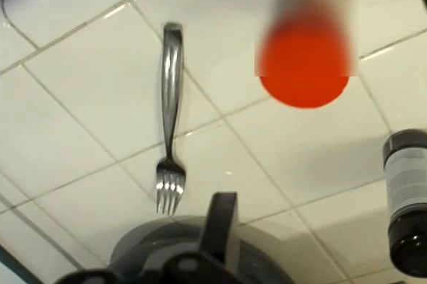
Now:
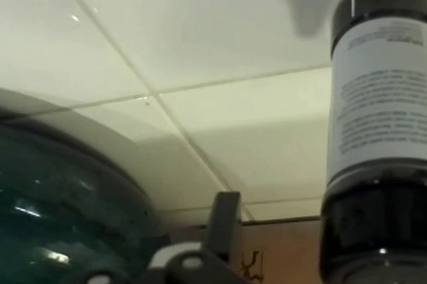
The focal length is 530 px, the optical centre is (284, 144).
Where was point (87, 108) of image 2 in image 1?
[256, 222]
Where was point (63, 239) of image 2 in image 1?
out of view
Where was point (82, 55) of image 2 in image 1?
[256, 191]
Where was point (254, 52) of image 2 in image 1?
[346, 176]
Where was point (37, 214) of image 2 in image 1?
hidden
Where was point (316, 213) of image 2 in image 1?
[399, 279]
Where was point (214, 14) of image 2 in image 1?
[324, 159]
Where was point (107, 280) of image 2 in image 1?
on the gripper
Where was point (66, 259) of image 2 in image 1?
out of view
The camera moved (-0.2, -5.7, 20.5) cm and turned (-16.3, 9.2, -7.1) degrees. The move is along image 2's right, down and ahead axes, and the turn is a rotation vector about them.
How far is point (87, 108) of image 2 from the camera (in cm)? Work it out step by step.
In image 1: (256, 222)
Lens distortion: small
Without the rotation = (256, 222) rotated by (16.3, -9.2, 7.1) degrees = (169, 61)
Disparity in x = 169 - 87 = 82 px
Pixels from centre = 169 - 284 = -115 px
Depth = (focal length * move right - pixels from centre * move ahead) / disparity = (530 * (-0.2) - (-115) * 20.5) / 82 = (-106 - (-2357.5)) / 82 = 2251.5 / 82 = 27.5 cm
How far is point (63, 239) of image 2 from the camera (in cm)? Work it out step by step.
In image 1: out of view, so can't triangulate
Estimated depth ~ 26.6 cm
